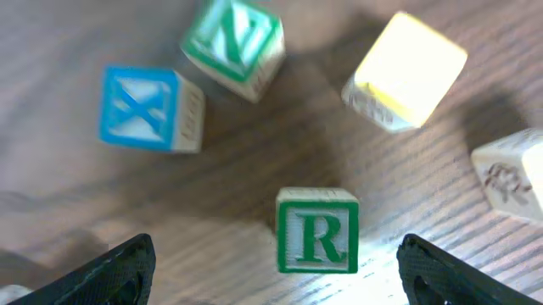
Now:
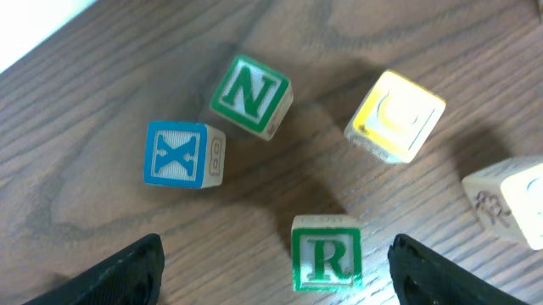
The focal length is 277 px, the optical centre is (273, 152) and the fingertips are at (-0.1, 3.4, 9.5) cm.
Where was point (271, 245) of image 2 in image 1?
[254, 220]
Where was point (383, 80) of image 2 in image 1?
[396, 25]
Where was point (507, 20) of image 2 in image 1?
out of view
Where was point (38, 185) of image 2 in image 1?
out of view
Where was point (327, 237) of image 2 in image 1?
[318, 212]
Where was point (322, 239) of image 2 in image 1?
[313, 215]
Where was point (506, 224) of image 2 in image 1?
[522, 201]
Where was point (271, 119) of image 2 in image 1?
[257, 71]
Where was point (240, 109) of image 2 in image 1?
[220, 55]
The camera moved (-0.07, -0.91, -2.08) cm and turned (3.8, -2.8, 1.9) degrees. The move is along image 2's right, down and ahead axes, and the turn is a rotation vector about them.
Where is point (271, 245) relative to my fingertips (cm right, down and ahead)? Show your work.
In image 1: (254, 220)
Lens distortion: small
Without the rotation = (254, 220) rotated by (-3.8, 2.8, -1.9) degrees = (270, 240)
Parallax in y = 240 − 245 = -5 px, too small to triangulate
Depth by eye ≈ 15.1 cm
Right of the camera = (x − centre x) × depth ÷ focal length = (271 − 273) × 15.1 ÷ 277 = -0.1 cm
Down from the camera = (y − centre y) × depth ÷ focal length = (245 − 152) × 15.1 ÷ 277 = 5.1 cm
From the fingertips = (right, down, depth) − fingertips = (-0.1, 5.1, 15.1) − (-0.1, 3.4, 9.5) = (0.0, 1.7, 5.6) cm
Between the fingers? no
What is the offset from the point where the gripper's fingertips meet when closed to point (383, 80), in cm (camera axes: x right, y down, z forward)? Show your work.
In image 1: (396, 25)
Lens distortion: small
Without the rotation = (396, 25) rotated by (-3.8, 2.8, -1.9) degrees = (405, 40)
Parallax in y = 40 − 80 = -40 px
Pixels from centre = 40 − 152 = -112 px
Depth = (focal length × move down − pixels from centre × move ahead) ÷ parallax = (277 × (-0.91) − (-112) × (-2.08)) ÷ (-40) = (-252.07 − 232.96) ÷ (-40) = -485.03 ÷ (-40) = 12.1 cm
Right of the camera = (x − centre x) × depth ÷ focal length = (383 − 273) × 12.1 ÷ 277 = 4.8 cm
Down from the camera = (y − centre y) × depth ÷ focal length = (80 − 152) × 12.1 ÷ 277 = -3.1 cm
From the fingertips = (right, down, depth) − fingertips = (4.8, -3.1, 12.1) − (-0.1, 3.4, 9.5) = (4.9, -6.5, 2.6) cm
Between the fingers? no
